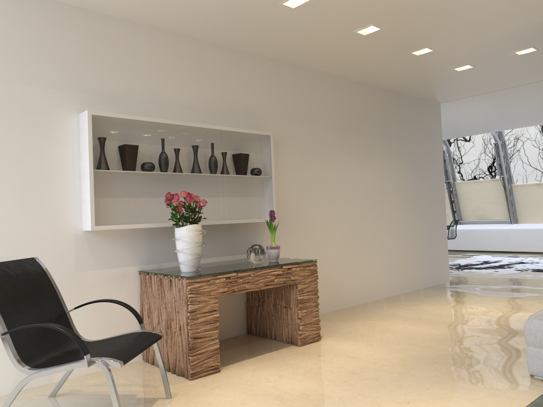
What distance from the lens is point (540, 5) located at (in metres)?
4.09

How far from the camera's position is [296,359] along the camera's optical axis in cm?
382

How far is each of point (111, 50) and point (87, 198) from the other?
50.5 inches

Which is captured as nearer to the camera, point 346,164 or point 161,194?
point 161,194

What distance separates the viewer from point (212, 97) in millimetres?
4596

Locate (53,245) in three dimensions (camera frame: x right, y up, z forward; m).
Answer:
(-1.64, -0.32, 3.54)

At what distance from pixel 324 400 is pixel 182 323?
1183mm

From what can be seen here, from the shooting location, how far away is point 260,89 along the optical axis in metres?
5.03

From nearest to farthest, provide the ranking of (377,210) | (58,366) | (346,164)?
(58,366) → (346,164) → (377,210)

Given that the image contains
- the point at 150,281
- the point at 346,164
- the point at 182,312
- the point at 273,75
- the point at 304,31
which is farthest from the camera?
the point at 346,164

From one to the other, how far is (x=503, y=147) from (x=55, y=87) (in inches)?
439

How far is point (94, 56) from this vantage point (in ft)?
12.5

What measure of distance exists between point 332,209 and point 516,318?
228cm

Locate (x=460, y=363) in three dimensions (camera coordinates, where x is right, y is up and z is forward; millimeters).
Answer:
(1426, -1206, 3546)

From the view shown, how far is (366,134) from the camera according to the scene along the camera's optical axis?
626 centimetres

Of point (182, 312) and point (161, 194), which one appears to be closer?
point (182, 312)

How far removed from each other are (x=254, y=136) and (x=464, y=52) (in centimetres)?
257

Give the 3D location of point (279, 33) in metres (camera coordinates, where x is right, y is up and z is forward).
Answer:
(0.07, 1.62, 4.46)

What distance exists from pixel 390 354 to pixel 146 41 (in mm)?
3386

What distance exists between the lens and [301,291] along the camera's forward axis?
4.20 m

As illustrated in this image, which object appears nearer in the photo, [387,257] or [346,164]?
[346,164]

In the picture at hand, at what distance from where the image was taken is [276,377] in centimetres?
340

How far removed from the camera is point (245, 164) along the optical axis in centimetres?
461
